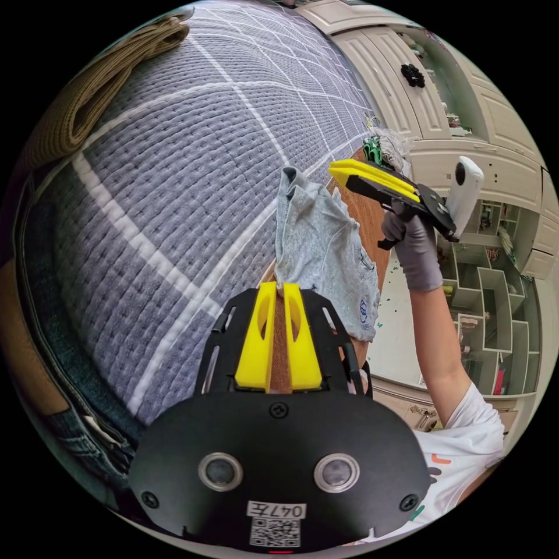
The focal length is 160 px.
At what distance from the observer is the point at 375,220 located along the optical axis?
41.79 inches

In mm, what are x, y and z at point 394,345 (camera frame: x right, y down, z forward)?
(2112, 1112, 2525)

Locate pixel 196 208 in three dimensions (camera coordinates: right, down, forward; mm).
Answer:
(-131, -119, 215)

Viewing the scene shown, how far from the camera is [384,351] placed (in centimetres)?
259.8

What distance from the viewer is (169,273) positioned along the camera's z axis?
195 mm

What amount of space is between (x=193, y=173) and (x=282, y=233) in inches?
8.52

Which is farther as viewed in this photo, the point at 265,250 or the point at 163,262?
the point at 265,250

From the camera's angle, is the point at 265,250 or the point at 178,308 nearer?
the point at 178,308

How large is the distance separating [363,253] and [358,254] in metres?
0.06

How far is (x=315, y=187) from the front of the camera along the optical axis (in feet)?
1.35

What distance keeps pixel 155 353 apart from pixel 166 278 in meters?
0.11

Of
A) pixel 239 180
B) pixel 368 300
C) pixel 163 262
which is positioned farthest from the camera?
pixel 368 300

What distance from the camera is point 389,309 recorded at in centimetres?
284.6

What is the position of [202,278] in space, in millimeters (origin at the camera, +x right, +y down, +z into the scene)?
(-122, -11, 233)

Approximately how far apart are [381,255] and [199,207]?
1.42 meters

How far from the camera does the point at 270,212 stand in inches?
12.84

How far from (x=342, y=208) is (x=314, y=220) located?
9.38 inches

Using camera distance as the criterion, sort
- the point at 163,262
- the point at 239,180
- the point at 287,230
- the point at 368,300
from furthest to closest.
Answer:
the point at 368,300
the point at 287,230
the point at 239,180
the point at 163,262

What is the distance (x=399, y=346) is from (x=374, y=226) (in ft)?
8.54

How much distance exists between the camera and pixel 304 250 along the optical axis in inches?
16.64

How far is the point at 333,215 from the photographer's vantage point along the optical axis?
1.616 ft

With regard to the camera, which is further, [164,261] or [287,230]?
[287,230]

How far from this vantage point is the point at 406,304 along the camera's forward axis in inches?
105.04
